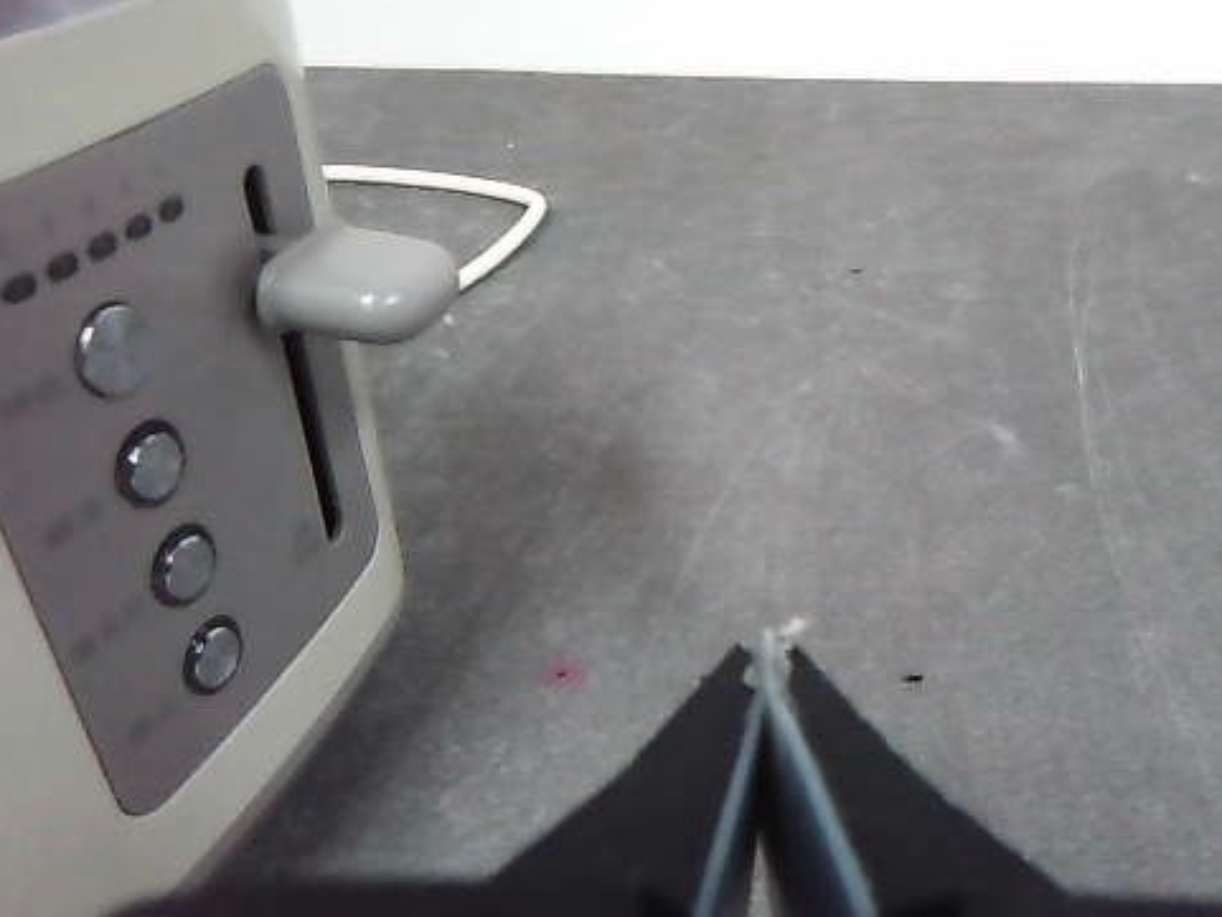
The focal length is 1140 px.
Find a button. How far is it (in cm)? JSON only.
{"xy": [113, 341], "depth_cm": 17.0}
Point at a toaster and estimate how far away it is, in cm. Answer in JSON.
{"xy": [181, 575], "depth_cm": 19.0}
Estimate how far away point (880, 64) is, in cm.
70.6
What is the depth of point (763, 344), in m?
0.43
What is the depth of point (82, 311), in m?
0.16
